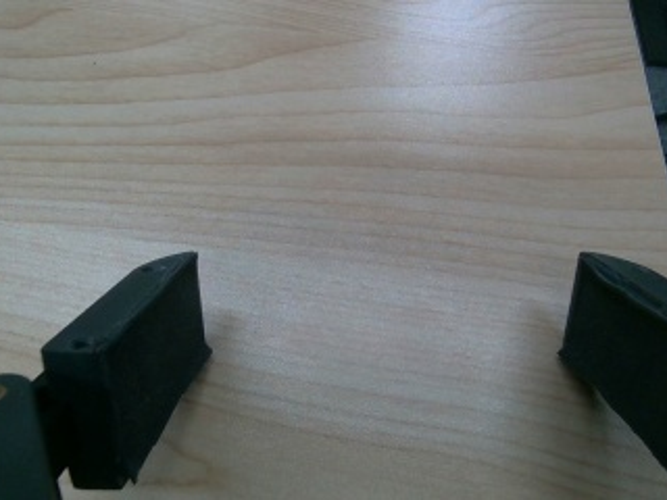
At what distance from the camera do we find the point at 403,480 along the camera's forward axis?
0.090 m

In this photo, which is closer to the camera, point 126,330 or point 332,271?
point 126,330

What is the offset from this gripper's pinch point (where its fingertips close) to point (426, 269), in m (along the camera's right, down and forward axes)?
(0.011, -0.002, 0.000)

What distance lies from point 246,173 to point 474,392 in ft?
0.266

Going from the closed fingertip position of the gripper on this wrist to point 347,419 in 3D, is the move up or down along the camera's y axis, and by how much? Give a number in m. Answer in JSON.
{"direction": "down", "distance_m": 0.030}

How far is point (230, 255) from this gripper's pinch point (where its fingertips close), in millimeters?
39

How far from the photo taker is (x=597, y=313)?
78 mm

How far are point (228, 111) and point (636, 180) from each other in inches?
4.69

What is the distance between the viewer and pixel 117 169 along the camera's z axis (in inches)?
5.07

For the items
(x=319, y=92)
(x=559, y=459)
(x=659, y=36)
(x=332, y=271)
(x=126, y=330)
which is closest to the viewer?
(x=126, y=330)

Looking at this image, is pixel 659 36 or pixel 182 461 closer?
pixel 182 461

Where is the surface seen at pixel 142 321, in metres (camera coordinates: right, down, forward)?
(-0.029, 0.011, 0.069)

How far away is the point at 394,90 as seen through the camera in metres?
0.140

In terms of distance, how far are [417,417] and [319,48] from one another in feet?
0.387

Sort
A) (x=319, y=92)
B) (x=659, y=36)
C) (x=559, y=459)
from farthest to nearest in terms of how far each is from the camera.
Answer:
(x=659, y=36) > (x=319, y=92) > (x=559, y=459)

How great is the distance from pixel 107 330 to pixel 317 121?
91mm

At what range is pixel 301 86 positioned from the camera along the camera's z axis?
14.2cm

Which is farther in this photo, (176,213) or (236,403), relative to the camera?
(176,213)

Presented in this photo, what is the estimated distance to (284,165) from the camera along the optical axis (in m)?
0.128

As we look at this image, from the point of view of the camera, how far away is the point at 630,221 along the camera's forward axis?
0.116 meters

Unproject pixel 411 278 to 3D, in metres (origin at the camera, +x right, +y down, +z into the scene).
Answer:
(0.019, 0.007, 0.111)

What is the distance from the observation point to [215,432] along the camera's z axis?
0.314ft

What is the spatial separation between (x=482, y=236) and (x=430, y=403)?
4.5 centimetres

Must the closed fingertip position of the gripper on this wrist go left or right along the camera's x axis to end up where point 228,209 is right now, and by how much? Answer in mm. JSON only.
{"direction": "left", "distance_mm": 40}

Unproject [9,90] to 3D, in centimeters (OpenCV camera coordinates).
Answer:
(-10.2, -5.0, 14.5)

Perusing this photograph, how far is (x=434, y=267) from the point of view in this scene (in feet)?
0.367

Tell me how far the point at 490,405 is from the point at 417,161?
0.067 meters
